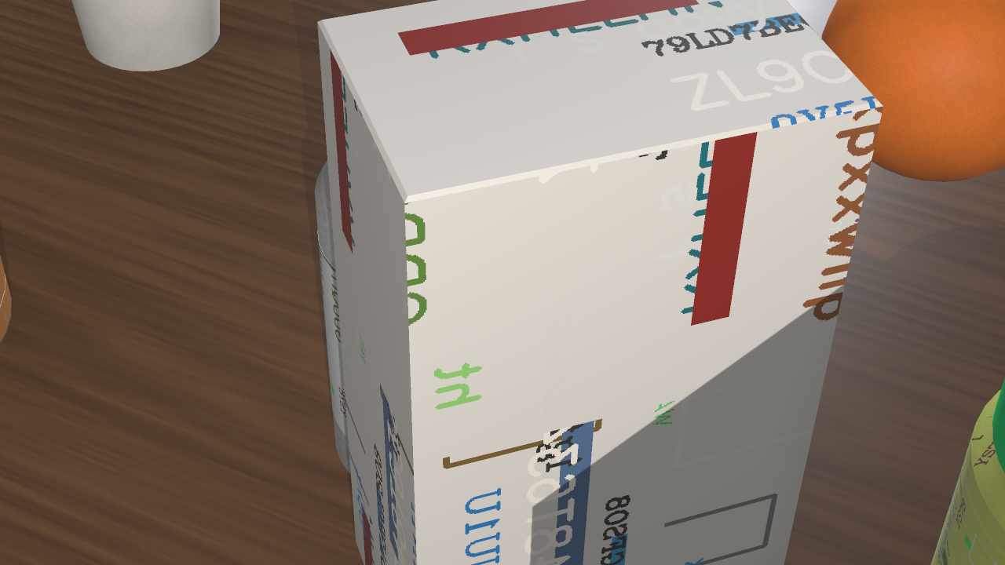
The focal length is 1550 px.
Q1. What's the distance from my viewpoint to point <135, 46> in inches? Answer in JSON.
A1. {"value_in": 22.6}

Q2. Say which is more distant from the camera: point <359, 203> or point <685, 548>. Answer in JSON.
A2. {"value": "point <685, 548>"}

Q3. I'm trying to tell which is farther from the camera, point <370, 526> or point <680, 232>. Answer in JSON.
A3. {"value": "point <370, 526>"}

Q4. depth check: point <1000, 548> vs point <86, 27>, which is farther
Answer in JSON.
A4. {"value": "point <86, 27>"}

